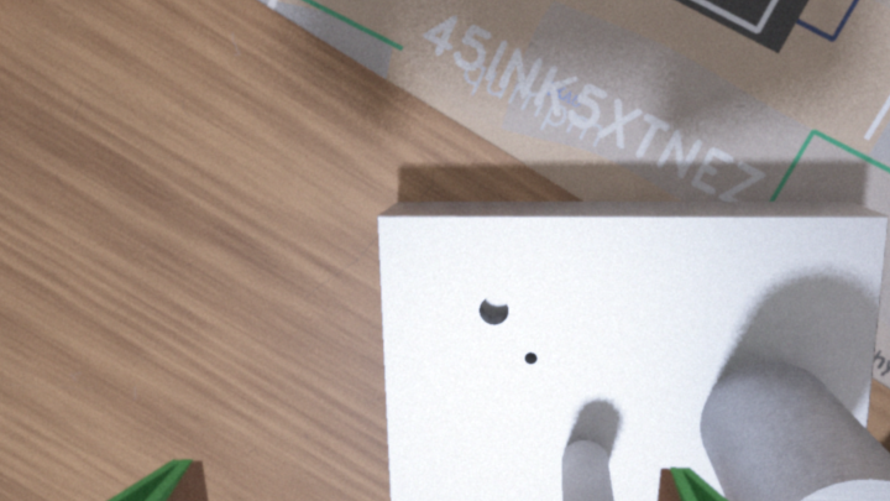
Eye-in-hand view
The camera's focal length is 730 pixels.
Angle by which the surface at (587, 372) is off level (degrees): 0
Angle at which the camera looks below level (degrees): 76
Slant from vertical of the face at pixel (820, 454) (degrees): 0
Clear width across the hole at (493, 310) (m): 0.009
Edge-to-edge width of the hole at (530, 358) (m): 0.004
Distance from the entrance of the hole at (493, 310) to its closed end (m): 0.009
